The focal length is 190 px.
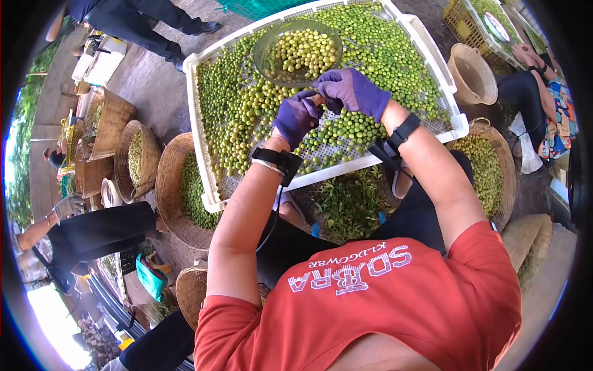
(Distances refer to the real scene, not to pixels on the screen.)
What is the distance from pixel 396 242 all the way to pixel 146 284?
1.55 metres

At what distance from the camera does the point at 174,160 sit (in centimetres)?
86.6

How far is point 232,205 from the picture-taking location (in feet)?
1.00

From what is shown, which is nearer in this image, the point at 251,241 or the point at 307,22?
the point at 251,241

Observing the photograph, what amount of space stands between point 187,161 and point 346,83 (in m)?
0.89

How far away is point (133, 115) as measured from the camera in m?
1.01

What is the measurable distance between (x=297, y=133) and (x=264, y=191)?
0.12 m

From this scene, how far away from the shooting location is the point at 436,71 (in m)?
0.37

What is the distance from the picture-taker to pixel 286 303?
0.678 feet

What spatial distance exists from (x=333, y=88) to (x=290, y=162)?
16.0cm

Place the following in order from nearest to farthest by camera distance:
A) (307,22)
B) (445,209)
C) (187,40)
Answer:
(445,209) < (307,22) < (187,40)

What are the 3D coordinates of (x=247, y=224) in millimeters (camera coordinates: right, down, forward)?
(-77, 70, 298)

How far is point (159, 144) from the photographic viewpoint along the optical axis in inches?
40.84

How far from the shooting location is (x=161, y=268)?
0.98 m

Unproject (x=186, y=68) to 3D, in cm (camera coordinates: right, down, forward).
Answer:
(-40.9, -42.7, 53.3)

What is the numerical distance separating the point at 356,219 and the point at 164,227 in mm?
1085

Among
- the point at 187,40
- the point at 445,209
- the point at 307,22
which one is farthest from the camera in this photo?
the point at 187,40

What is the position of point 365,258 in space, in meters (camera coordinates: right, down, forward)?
(0.104, 0.112, 0.247)

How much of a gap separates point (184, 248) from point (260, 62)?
111.5cm

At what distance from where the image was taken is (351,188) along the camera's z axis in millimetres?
758

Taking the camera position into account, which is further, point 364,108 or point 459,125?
point 459,125

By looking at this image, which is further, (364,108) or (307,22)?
(307,22)

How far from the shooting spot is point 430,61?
1.201ft
